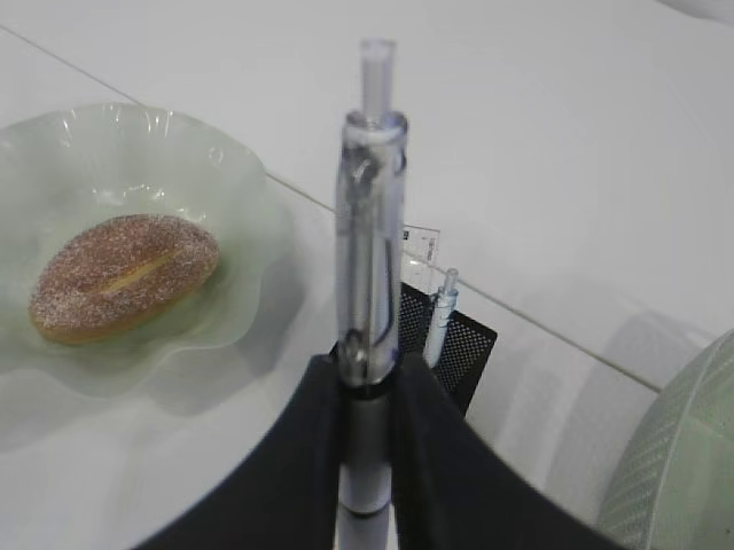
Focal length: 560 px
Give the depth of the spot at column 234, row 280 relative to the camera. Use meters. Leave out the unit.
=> 0.39
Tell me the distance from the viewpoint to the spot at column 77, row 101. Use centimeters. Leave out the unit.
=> 49
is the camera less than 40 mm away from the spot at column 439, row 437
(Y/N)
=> N
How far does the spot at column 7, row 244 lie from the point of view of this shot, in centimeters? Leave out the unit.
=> 39
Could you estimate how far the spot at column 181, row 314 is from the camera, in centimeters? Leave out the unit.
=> 39
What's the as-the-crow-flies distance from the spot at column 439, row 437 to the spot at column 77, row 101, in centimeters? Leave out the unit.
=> 51
